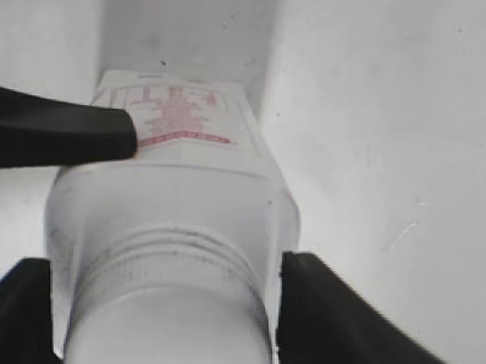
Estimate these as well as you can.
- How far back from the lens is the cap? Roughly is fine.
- 11 centimetres
